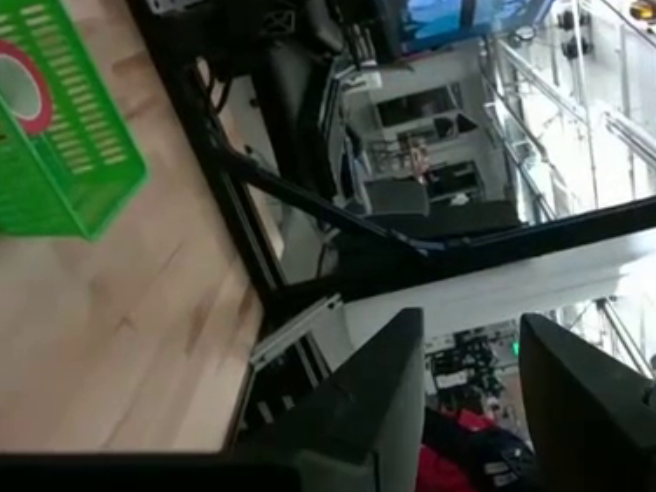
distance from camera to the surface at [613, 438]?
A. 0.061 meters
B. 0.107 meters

A. 0.061 meters

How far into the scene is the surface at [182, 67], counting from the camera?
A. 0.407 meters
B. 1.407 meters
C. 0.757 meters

C. 0.757 meters

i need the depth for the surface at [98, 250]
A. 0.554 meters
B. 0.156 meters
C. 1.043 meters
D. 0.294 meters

A. 0.554 meters

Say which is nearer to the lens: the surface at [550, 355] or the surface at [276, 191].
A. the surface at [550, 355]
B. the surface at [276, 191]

A. the surface at [550, 355]

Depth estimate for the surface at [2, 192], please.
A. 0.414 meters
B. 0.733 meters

A. 0.414 meters

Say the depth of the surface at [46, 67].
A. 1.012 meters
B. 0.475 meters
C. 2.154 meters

B. 0.475 meters

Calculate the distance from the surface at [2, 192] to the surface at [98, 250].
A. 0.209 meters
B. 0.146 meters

B. 0.146 meters

